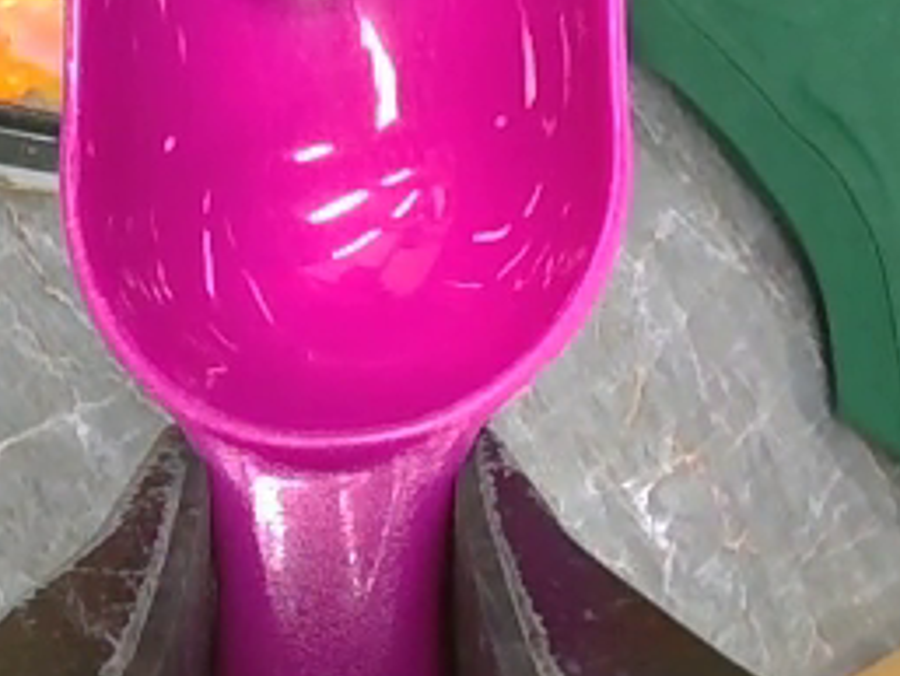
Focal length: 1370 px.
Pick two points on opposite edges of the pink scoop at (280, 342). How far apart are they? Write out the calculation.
Physical span ≈ 4.5 cm
Edge pixels: (112, 348), (570, 333)
Apparent span = √((570 − 112)² + (348 − 333)²) = 458 px
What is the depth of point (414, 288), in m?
0.15
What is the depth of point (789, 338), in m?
0.45
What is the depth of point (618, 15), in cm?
14.3
